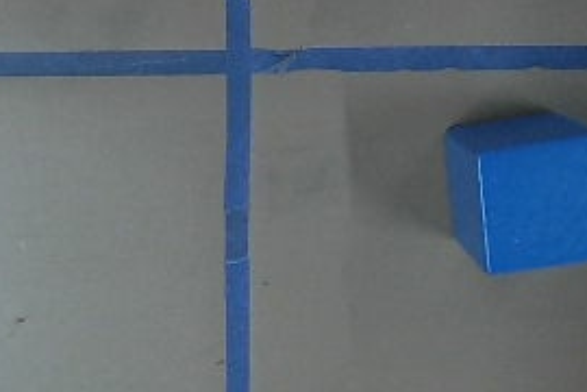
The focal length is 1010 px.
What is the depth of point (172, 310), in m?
0.44
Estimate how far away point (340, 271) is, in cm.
43.5
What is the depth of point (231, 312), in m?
0.44
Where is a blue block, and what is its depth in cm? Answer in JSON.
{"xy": [531, 175], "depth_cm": 37.4}
